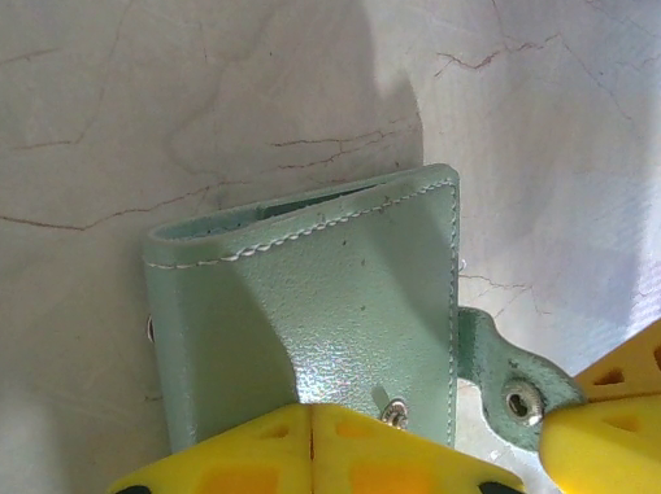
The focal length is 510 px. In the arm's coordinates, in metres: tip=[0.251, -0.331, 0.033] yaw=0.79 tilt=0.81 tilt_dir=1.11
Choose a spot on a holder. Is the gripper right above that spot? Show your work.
Holder: at (314, 302)
Where the gripper would land: (259, 401)
Offset right in the picture ≈ 0.001 m
Offset up in the picture ≈ 0.025 m
Picture right, in the arm's axes = (cos(yaw), sin(yaw)) = (cos(0.79), sin(0.79)) = (0.704, 0.710)
Picture up, in the arm's axes = (-sin(yaw), cos(yaw)) = (-0.710, 0.704)
Move = offset right * picture right + offset up * picture up = 0.001 * (0.704, 0.710) + 0.025 * (-0.710, 0.704) = (-0.017, 0.018) m
Goal = tip + move = (0.251, -0.331) + (-0.017, 0.018) = (0.234, -0.313) m
Distance to move = sqrt((-0.017)^2 + 0.018^2) = 0.025 m
Lined up (within 0.02 m)? 0.025 >= 0.02, so no
